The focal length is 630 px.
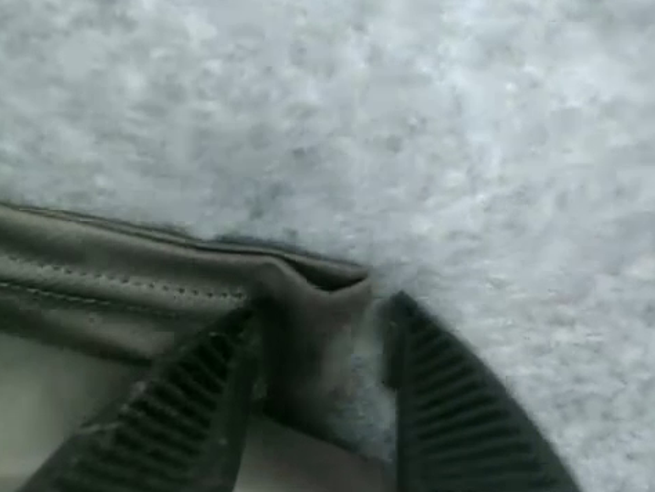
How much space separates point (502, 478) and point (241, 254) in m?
0.065

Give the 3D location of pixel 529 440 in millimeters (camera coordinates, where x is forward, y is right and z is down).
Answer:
(92, 29, 28)

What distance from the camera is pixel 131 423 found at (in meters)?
0.094

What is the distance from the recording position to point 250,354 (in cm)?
11.8

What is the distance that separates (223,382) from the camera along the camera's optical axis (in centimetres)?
10.7

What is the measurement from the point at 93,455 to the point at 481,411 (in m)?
0.057

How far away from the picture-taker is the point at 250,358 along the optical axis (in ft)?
0.386

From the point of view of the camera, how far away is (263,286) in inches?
5.04

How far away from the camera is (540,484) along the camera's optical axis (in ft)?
0.278

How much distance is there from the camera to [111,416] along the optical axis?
0.312 feet

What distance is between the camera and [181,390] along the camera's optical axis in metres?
0.103

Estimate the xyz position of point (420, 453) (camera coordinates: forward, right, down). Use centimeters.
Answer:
(9.0, 1.3, 2.9)

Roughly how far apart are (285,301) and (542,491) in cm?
6.2

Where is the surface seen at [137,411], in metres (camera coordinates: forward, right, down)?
(0.097, -0.029, 0.025)

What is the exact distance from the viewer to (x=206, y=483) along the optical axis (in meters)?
0.090
